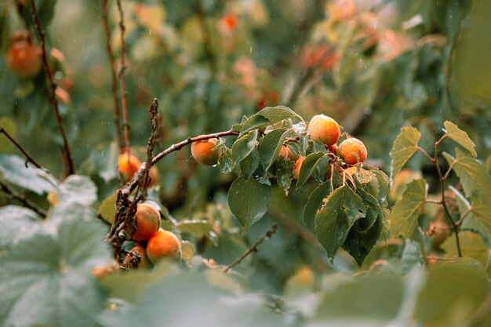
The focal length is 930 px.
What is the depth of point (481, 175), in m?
1.31
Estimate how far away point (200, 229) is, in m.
1.39
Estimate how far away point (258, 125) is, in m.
1.13
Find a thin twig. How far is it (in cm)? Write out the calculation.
Pixel: (444, 201)
Endpoints: (434, 143), (460, 256)
Size in the image = √((460 - 434)² + (256 - 143)²) = 116 px
True size ≈ 17.3 cm
Depth = focal length · true size / size in the image = 930 · 17.3 / 116 = 138.7 cm
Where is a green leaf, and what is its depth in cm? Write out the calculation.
Pixel: (337, 218)
Endpoints: (324, 248), (350, 189)
Size in the image = √((350 - 324)² + (248 - 189)²) = 64 px
True size ≈ 7.6 cm
Depth = focal length · true size / size in the image = 930 · 7.6 / 64 = 110.4 cm
